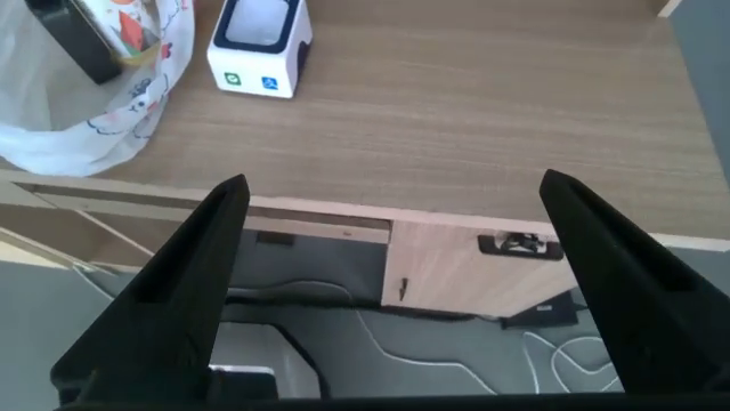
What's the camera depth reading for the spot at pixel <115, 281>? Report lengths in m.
1.102 metres

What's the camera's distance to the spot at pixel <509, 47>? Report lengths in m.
0.499 metres

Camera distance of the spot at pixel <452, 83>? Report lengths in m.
0.472 metres

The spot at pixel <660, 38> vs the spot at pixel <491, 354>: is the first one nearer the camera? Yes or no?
Yes

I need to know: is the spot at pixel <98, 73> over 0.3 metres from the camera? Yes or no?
Yes

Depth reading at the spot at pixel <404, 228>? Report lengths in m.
0.489 metres

